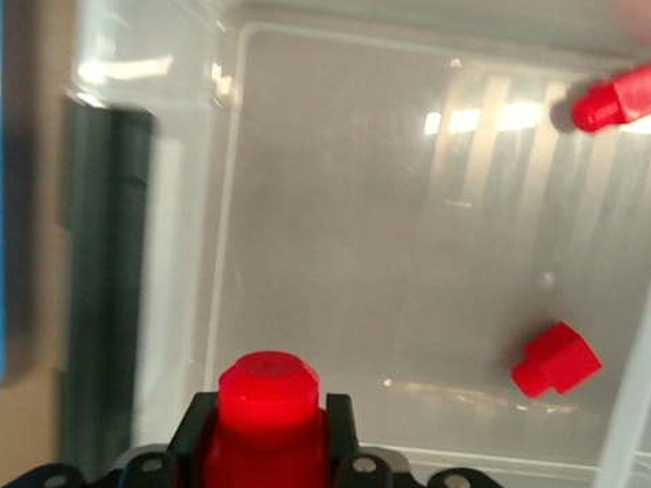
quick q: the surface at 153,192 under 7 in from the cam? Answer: No.
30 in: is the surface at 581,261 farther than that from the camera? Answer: No.
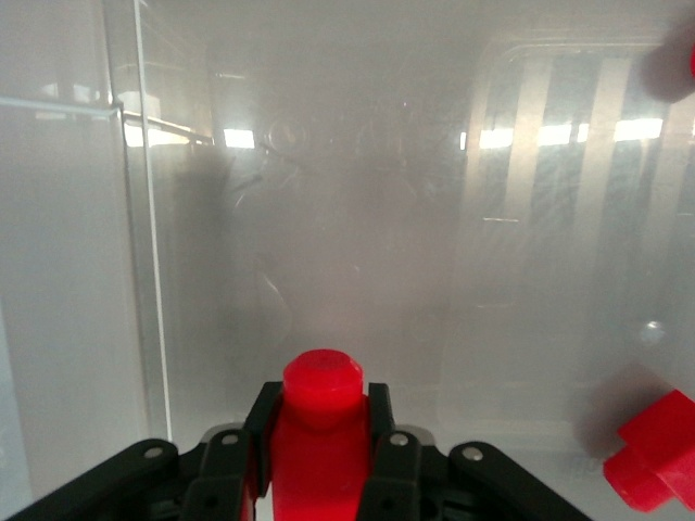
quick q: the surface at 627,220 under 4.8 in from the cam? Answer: No.
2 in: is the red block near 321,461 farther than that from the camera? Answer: Yes.
